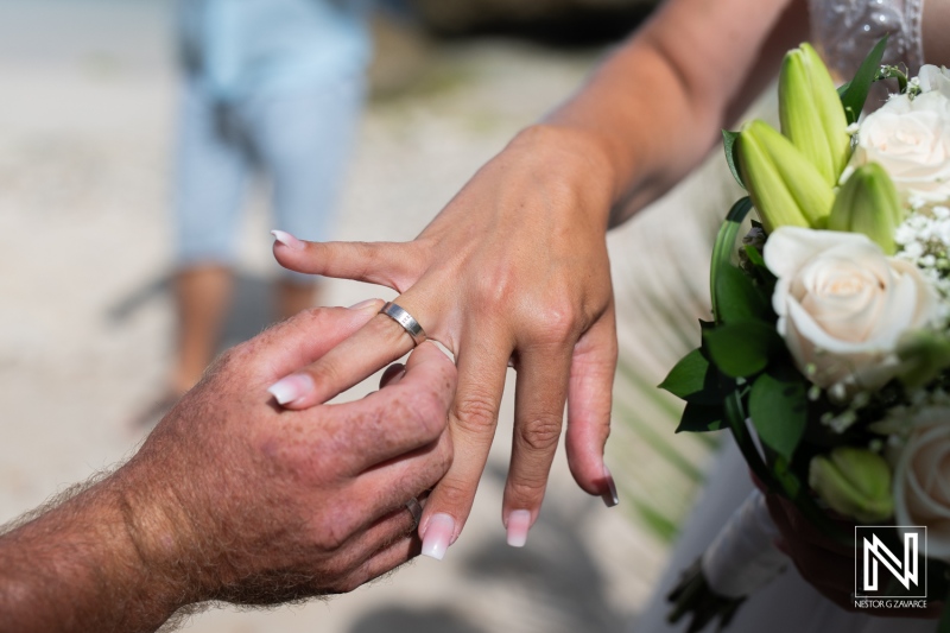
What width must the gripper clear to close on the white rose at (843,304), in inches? 2.7 inches
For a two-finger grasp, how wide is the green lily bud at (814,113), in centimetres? 2.5 centimetres
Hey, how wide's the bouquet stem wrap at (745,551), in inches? 1.5 inches
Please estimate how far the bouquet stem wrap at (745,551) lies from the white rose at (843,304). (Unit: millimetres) 249 millimetres
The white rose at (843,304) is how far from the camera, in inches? 19.8 inches
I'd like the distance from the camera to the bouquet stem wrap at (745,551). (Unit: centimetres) 71.8 centimetres
